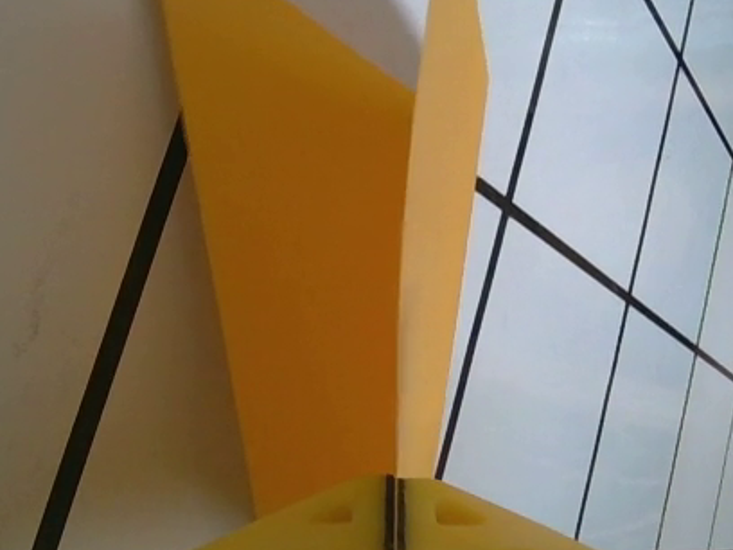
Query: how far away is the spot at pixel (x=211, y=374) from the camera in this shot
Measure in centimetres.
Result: 12.4 centimetres
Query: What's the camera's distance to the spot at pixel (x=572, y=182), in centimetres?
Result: 21.9 centimetres
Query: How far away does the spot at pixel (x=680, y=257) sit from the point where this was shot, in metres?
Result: 0.306 metres
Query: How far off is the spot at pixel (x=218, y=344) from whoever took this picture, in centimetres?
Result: 12.5 centimetres
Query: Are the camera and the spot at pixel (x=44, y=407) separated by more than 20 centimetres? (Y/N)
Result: N
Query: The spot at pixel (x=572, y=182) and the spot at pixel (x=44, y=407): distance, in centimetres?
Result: 16.7 centimetres
